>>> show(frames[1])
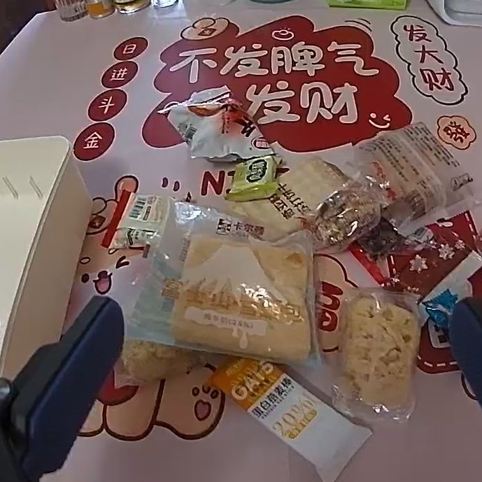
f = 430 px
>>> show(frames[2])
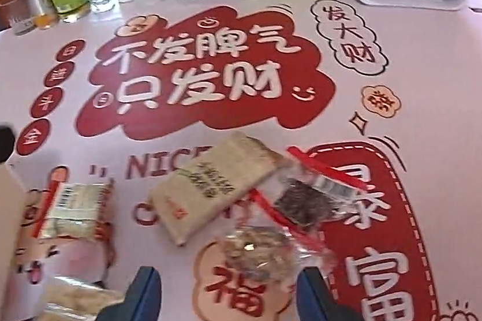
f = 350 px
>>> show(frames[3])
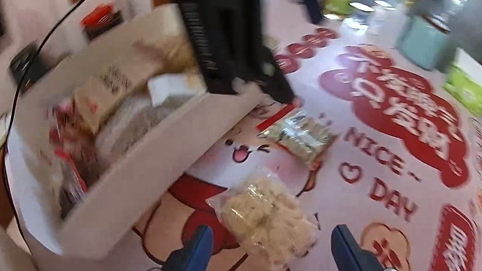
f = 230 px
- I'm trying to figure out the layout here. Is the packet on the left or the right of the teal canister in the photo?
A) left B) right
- A
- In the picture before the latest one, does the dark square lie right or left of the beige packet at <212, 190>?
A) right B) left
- A
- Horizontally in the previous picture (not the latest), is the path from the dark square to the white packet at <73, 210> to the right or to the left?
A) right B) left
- B
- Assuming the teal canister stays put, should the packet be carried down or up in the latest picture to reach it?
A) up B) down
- A
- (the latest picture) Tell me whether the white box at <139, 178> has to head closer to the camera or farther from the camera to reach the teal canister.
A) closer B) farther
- B
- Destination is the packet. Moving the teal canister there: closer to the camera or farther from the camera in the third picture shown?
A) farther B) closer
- B
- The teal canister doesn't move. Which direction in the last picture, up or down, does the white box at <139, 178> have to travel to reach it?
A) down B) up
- B
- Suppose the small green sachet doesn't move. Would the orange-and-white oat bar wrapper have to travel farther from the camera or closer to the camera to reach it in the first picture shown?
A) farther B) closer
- A
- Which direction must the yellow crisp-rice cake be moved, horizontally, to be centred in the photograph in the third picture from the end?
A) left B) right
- A
